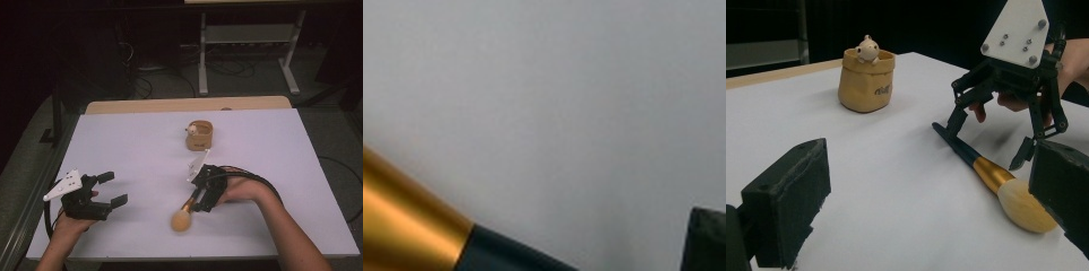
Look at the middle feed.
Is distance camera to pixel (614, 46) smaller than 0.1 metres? No
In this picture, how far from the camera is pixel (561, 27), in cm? Around 14.5 centimetres
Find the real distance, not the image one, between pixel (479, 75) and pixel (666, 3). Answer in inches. Around 2.2 inches
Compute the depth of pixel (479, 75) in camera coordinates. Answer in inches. Around 5.3 inches
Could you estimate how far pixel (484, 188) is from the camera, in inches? Around 4.9 inches
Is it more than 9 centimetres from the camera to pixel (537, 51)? Yes
